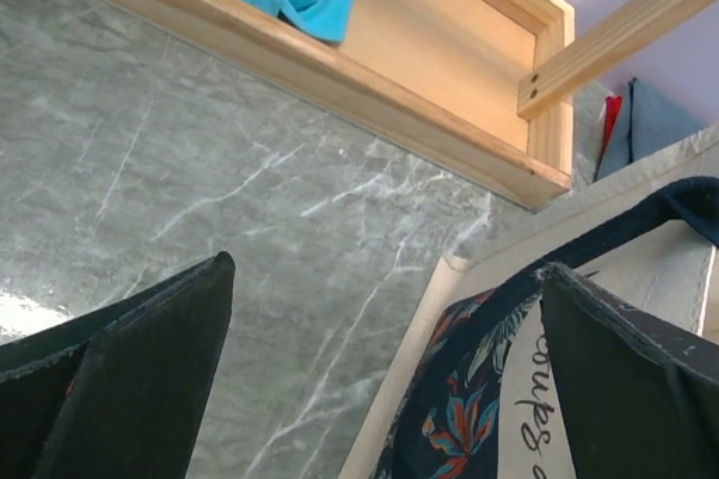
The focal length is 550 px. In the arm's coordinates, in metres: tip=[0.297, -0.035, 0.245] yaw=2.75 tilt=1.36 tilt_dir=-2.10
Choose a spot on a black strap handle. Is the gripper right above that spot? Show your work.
Black strap handle: at (700, 202)
Spot straight below the gripper: (185, 373)
Offset right in the image ≈ 0.128 m
Offset up in the image ≈ 0.047 m
Image right, in the arm's axes = (cos(yaw), sin(yaw)) = (cos(2.75), sin(2.75)) = (-0.924, 0.382)
Image up, in the arm's axes = (-sin(yaw), cos(yaw)) = (-0.382, -0.924)
Move = offset right × image right + offset up × image up = 0.128 × (-0.924, 0.382) + 0.047 × (-0.382, -0.924) = (-0.136, 0.005) m
New position = tip + move = (0.297, -0.035) + (-0.136, 0.005) = (0.161, -0.030) m
Length of the move = √((-0.136)² + 0.005²) = 0.136 m
Lined up (within 0.02 m)? 0.136 ≥ 0.02, so no
